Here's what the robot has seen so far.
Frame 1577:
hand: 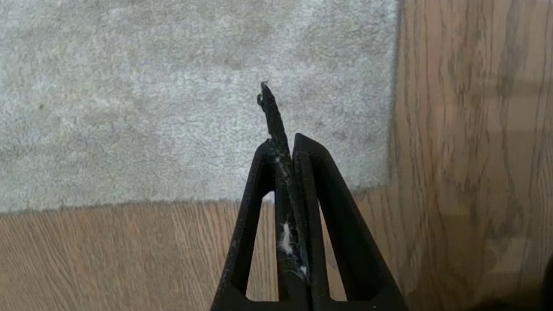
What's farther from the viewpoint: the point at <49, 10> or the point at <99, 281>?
the point at <99, 281>
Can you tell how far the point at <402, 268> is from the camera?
54.7 cm
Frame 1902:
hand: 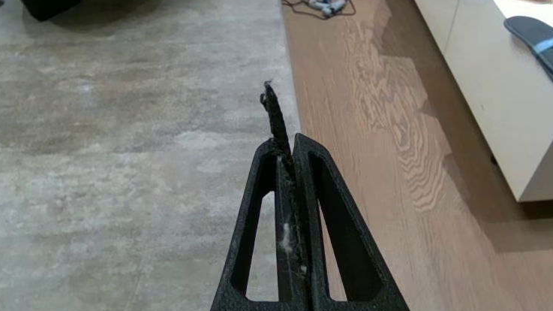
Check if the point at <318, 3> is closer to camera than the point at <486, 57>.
nope
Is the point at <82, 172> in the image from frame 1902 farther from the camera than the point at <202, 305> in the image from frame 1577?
yep
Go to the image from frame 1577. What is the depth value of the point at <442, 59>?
46.3 cm
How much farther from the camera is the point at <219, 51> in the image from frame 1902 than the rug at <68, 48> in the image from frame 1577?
132.0 cm
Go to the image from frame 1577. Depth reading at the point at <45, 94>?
44.7 cm
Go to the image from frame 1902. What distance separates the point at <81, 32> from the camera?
185.1 cm
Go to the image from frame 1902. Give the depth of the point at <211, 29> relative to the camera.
184.8 cm
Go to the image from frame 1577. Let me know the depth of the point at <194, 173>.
47.5 cm
